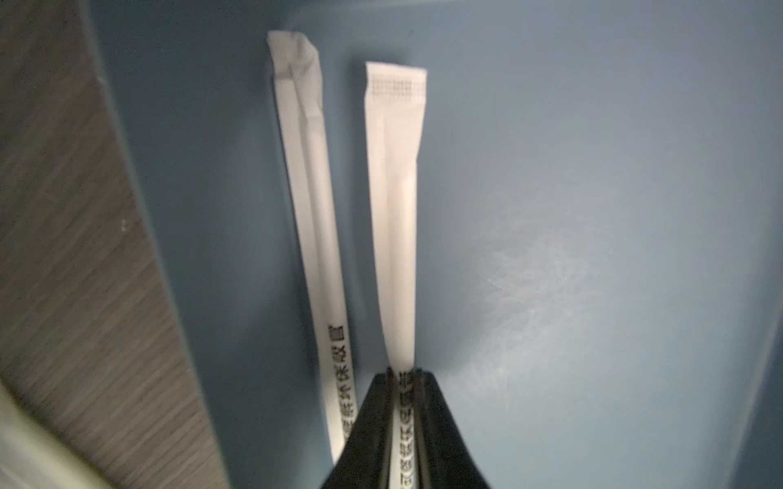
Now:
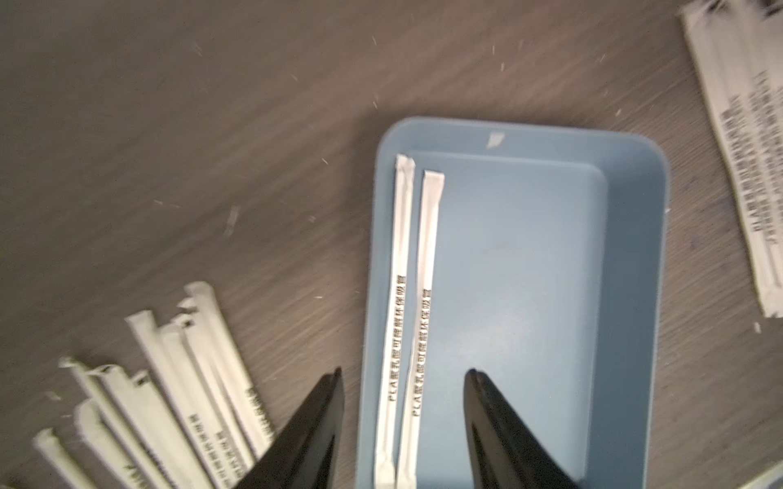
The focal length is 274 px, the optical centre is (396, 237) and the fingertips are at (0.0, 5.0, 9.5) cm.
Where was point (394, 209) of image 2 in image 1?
[289, 183]
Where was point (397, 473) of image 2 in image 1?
out of view
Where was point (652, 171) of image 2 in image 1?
out of view
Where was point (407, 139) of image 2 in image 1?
out of view
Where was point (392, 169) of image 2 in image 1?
[269, 79]
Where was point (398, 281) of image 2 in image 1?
[331, 337]
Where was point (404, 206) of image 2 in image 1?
[311, 174]
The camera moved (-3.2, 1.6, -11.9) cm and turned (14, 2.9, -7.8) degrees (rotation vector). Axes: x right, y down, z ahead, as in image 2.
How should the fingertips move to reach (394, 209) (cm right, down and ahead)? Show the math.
Same point in image 1: (289, 183)
Lens distortion: small
Without the rotation = (289, 183) rotated by (-14, -2.9, 7.8) degrees = (279, 235)
Disparity in x = 279 − 394 = -115 px
Pixels from centre = 279 − 396 = -117 px
Depth = (focal length × move right − pixels from centre × move ahead) ÷ disparity = (274 × (-3.2) − (-117) × (-11.9)) ÷ (-115) = (-876.8 − 1392.3) ÷ (-115) = -2269.1 ÷ (-115) = 19.7 cm
Right of the camera = (x − centre x) × depth ÷ focal length = (394 − 396) × 19.7 ÷ 274 = -0.1 cm
Down from the camera = (y − centre y) × depth ÷ focal length = (209 − 237) × 19.7 ÷ 274 = -2.0 cm
Offset = (right, down, depth) − fingertips = (-0.1, -2.0, 19.7) − (0.0, 5.0, 9.5) = (-0.1, -7.0, 10.2) cm
Between the fingers? no
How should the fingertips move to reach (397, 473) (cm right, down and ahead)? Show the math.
Same point in image 1: out of view, so can't triangulate
Estimated depth ≈ 19.9 cm
Right of the camera ≈ 0.1 cm
Down from the camera ≈ 16.1 cm
Offset = (right, down, depth) − fingertips = (0.1, 16.1, 19.9) − (0.0, 5.0, 9.5) = (0.1, 11.1, 10.4) cm
Between the fingers? no
